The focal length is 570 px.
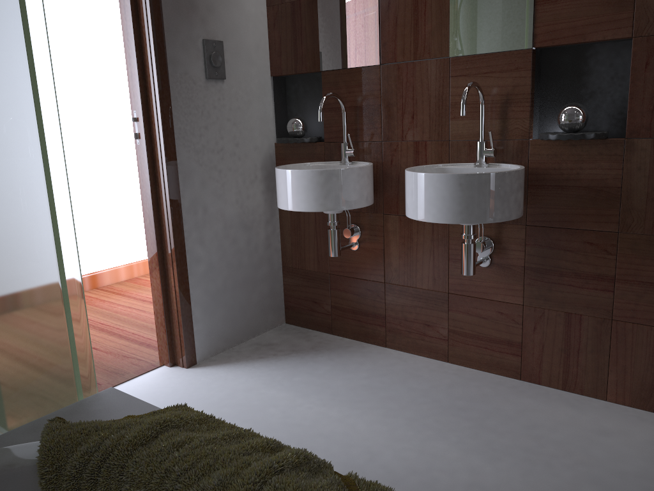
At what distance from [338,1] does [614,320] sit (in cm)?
169

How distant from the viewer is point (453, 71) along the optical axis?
2195 mm

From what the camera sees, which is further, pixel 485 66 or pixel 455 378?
pixel 455 378

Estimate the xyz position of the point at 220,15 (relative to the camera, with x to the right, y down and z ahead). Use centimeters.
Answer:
(-47, -100, 247)

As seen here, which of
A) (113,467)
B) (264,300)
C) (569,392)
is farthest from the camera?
(264,300)

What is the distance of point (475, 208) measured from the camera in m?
1.85

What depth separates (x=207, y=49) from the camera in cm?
243

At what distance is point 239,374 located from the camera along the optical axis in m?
2.44

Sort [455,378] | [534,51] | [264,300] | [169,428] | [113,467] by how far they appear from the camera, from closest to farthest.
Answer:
[113,467] < [169,428] < [534,51] < [455,378] < [264,300]

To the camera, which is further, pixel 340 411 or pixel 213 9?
pixel 213 9

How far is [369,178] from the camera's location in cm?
233

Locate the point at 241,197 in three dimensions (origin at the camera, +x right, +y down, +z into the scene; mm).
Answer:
(-405, -226, 2687)

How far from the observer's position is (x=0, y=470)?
0.99 meters

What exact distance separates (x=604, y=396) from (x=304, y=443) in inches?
44.0

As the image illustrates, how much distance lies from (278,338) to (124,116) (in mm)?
2077

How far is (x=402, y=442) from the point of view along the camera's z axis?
1.88 metres

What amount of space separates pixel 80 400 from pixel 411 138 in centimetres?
162

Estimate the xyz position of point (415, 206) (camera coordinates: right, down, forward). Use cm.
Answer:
(31, -13, 197)

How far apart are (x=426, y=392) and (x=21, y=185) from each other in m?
1.62

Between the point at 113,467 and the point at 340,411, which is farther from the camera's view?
the point at 340,411

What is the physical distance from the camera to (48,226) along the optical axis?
122 cm

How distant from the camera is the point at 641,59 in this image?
1.81 metres

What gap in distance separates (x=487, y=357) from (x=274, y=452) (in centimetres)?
154
